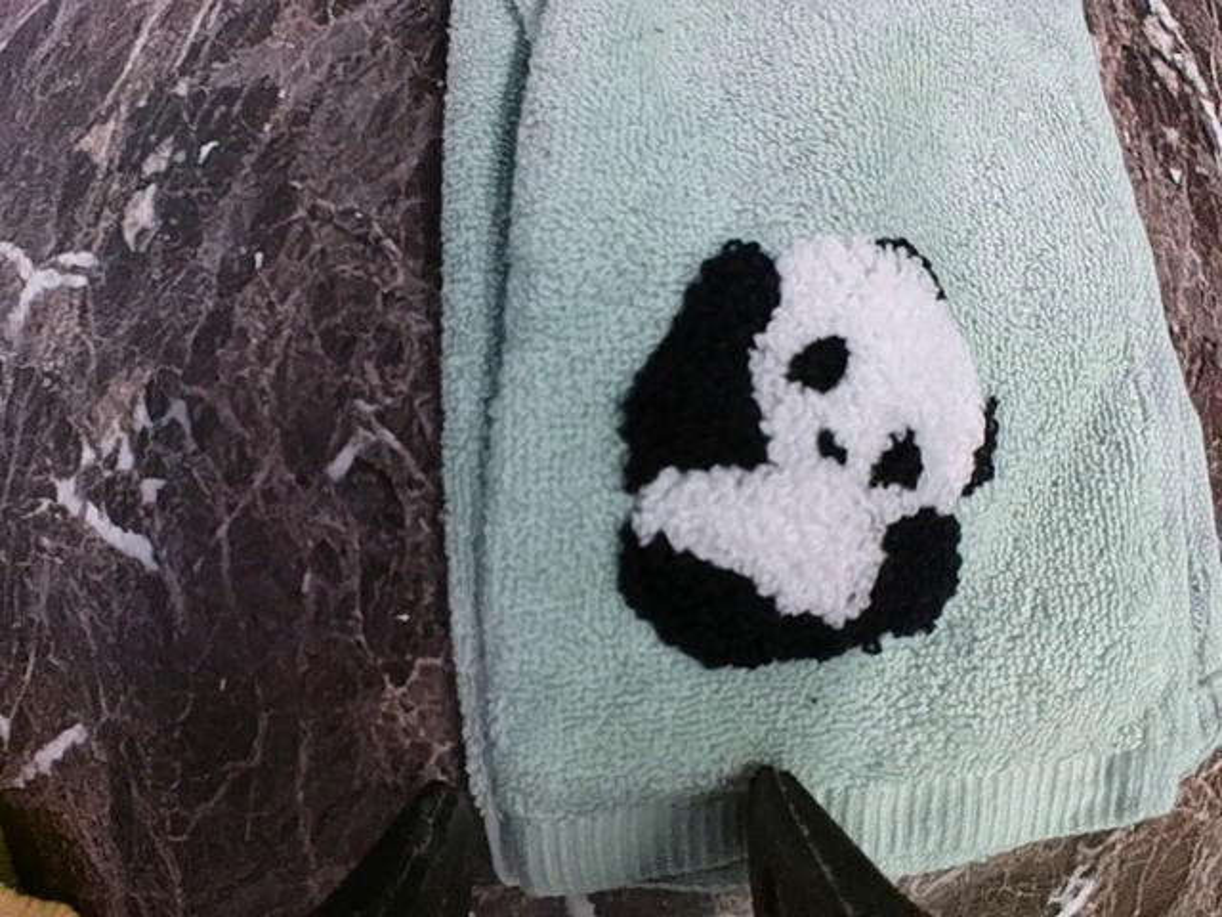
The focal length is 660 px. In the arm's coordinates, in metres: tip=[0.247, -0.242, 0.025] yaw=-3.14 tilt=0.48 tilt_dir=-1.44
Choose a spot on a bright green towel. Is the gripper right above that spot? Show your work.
Bright green towel: pixel (631, 134)
Spot straight below the gripper: (610, 807)
Error right in the image ≈ 0.006 m
Error up in the image ≈ 0.102 m
Image right, in the arm's axes = (cos(yaw), sin(yaw)) = (cos(-3.14), sin(-3.14)) = (-1.000, -0.002)
Image up, in the arm's axes = (-sin(yaw), cos(yaw)) = (0.002, -1.000)
Move = error right × image right + error up × image up = 0.006 × (-1.000, -0.002) + 0.102 × (0.002, -1.000) = (-0.006, -0.102) m
New position = tip + move = (0.247, -0.242) + (-0.006, -0.102) = (0.241, -0.344) m
Length of the move = √((-0.006)² + (-0.102)²) = 0.102 m
Lined up (within 0.02 m)? 0.102 ≥ 0.02, so no
